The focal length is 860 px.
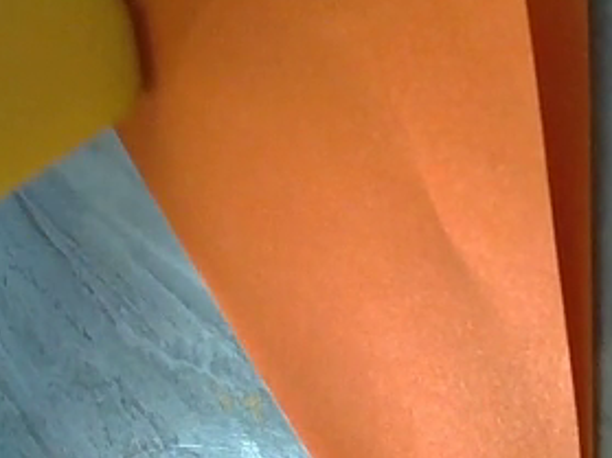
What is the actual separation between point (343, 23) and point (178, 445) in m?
0.082

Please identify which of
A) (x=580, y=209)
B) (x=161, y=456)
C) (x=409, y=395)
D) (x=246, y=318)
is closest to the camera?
(x=580, y=209)

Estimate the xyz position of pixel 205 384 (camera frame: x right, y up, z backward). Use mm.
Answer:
(-14, -22, -126)

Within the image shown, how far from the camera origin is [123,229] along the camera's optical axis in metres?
0.132

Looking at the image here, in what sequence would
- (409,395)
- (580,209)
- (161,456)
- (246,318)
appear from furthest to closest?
1. (161,456)
2. (246,318)
3. (409,395)
4. (580,209)

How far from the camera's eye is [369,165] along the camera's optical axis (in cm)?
8.3

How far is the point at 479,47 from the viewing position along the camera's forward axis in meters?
0.069

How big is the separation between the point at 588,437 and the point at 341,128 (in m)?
0.037

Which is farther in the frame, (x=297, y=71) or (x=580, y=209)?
(x=297, y=71)

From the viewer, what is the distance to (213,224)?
109 millimetres

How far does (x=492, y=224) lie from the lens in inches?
2.85

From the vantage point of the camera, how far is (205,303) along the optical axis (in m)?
0.119

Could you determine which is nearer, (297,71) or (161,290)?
(297,71)

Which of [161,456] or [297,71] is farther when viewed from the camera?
[161,456]

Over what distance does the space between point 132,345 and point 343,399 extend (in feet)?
0.177

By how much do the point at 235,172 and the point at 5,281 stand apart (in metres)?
0.093

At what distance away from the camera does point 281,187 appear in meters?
0.095

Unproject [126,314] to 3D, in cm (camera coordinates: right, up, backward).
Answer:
(-2.7, -1.3, -13.9)

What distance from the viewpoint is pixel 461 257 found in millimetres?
76

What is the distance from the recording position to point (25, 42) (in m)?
0.100

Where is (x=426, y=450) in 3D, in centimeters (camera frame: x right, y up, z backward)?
(1.3, -2.3, -8.7)

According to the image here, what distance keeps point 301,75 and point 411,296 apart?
0.025m

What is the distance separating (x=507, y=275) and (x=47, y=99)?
0.058 metres
